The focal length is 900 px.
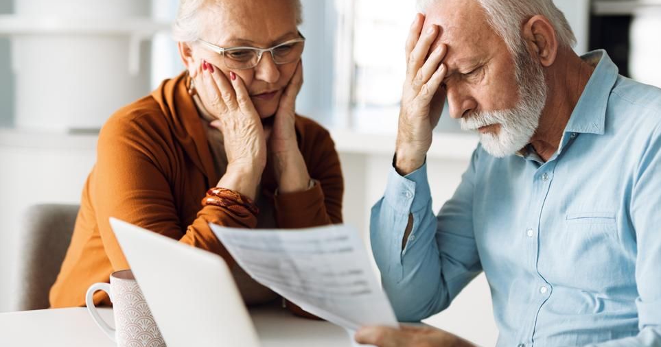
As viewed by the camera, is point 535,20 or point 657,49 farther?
point 657,49

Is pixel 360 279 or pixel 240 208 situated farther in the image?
pixel 240 208

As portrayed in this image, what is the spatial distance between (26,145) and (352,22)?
1242 mm

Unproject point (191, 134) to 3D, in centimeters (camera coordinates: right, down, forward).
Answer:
(-24, -7, 153)

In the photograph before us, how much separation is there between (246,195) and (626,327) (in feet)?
2.02

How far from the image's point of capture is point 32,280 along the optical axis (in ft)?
5.65

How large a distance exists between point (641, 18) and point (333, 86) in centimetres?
244

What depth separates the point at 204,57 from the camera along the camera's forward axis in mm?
1531

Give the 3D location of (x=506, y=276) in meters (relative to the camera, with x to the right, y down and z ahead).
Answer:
(0.28, 0.17, 1.45)

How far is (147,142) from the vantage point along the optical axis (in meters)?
1.47

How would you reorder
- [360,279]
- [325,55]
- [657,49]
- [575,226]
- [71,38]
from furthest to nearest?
[325,55]
[657,49]
[71,38]
[575,226]
[360,279]

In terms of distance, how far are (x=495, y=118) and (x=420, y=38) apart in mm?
168

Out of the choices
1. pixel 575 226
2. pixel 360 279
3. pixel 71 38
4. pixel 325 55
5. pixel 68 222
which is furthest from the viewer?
pixel 325 55

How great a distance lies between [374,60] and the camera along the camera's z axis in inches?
276

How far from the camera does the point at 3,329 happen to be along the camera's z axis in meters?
1.32

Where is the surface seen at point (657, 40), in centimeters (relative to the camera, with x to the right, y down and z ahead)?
(186, -76, 508)

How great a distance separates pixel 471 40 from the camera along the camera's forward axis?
4.31 feet

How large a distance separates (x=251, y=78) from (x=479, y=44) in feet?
1.38

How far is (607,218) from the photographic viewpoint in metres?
1.26

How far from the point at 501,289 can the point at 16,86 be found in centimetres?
215

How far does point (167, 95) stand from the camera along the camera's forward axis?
1.57 meters

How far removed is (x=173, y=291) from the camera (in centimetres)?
94

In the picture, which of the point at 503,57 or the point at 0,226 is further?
the point at 0,226
